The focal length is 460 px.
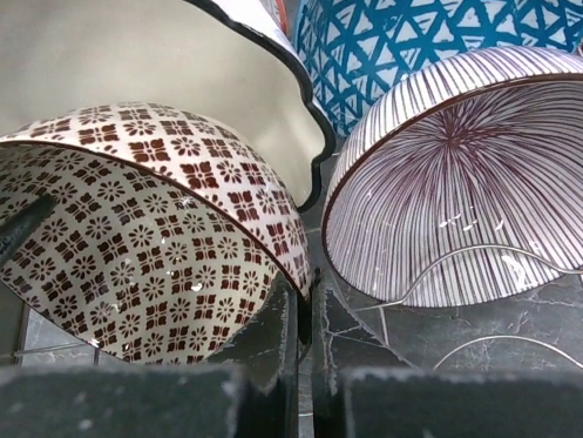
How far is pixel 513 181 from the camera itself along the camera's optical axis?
0.192m

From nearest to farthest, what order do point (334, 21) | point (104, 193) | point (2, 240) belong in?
point (2, 240) < point (104, 193) < point (334, 21)

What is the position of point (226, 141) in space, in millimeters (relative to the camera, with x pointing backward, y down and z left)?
(-129, -21, 18)

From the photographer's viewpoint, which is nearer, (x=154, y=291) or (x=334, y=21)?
(x=154, y=291)

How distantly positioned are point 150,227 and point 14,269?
0.050 meters

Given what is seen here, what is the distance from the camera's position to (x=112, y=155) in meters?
0.108

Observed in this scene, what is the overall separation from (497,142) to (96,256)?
17.1 centimetres

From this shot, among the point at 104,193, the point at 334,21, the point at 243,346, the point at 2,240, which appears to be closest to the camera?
the point at 243,346

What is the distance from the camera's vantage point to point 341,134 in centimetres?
22.8

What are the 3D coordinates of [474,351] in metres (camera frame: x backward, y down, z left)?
(-0.215, 0.064, -0.088)

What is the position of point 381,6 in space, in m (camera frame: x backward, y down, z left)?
(-0.220, -0.102, -0.044)

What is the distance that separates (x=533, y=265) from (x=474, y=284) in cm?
2.5

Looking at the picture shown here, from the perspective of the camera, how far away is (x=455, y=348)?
0.217 metres

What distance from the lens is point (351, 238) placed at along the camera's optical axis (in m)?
0.182

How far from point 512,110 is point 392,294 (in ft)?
0.285

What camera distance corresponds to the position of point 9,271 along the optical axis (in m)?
0.167

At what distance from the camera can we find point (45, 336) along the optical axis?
259 mm

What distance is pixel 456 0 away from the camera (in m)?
0.218

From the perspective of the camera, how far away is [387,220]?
0.626ft

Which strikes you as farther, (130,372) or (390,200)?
(390,200)

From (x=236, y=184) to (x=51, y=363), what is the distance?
0.199m

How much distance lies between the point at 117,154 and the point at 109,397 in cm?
8.4
